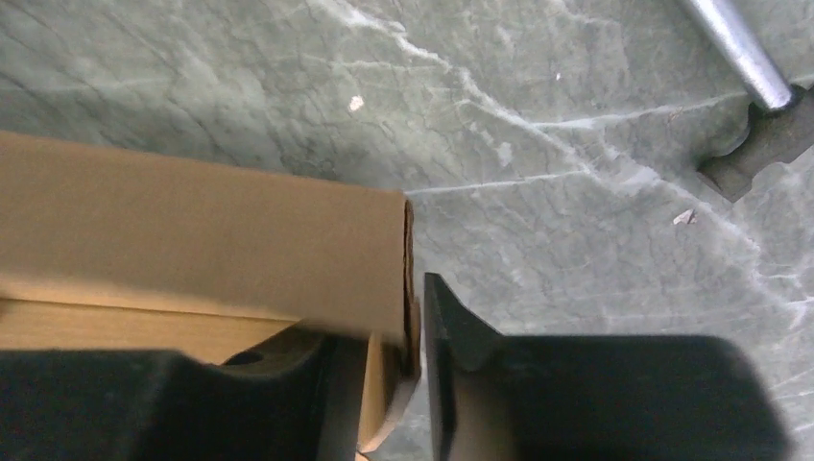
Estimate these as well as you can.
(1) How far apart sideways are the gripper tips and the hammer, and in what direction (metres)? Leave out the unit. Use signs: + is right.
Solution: +0.126
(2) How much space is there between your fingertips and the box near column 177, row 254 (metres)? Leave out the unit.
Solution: 0.073
